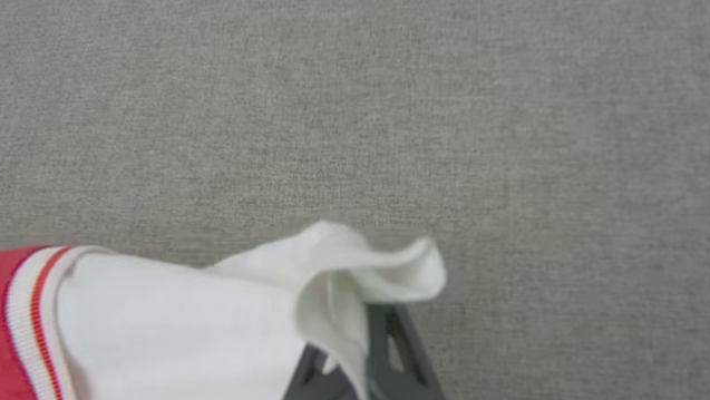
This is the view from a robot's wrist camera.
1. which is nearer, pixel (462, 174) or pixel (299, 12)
Pixel (462, 174) is the nearer one.
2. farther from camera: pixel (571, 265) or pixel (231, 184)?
Looks like pixel (231, 184).
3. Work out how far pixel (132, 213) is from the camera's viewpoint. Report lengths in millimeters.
I'd say 210 mm.
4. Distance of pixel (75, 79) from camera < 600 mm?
Yep.
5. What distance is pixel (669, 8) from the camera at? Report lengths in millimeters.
Maybe 208 mm.
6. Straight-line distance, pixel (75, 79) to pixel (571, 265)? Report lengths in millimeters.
I'd say 221 mm.
